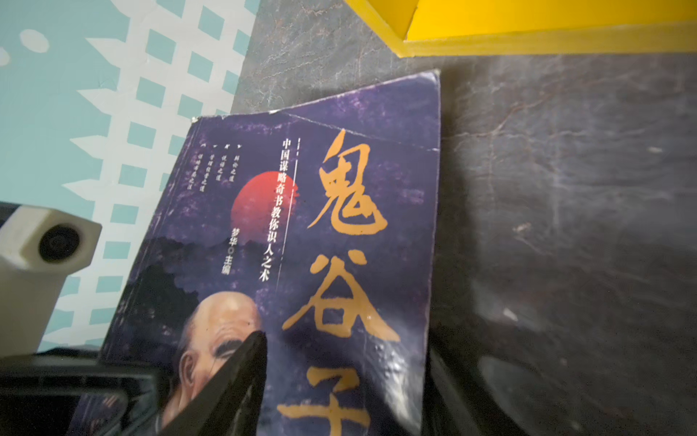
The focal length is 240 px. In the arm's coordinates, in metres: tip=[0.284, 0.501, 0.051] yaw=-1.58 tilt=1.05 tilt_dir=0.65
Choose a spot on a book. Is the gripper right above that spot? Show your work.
Book: pixel (286, 246)
Spot straight below the gripper: (339, 348)
Error right in the image ≈ -0.024 m
Error up in the image ≈ 0.039 m
Image right, in the arm's axes = (cos(yaw), sin(yaw)) = (cos(-1.58), sin(-1.58)) = (-0.009, -1.000)
Image up, in the arm's axes = (-sin(yaw), cos(yaw)) = (1.000, -0.009)
Move = error right * image right + error up * image up = -0.024 * (-0.009, -1.000) + 0.039 * (1.000, -0.009) = (0.039, 0.024) m
New position = tip + move = (0.284, 0.501) + (0.039, 0.024) = (0.323, 0.525) m
Distance to move = sqrt(0.039^2 + 0.024^2) = 0.046 m
Lined up (within 0.02 m)? 0.046 >= 0.02, so no
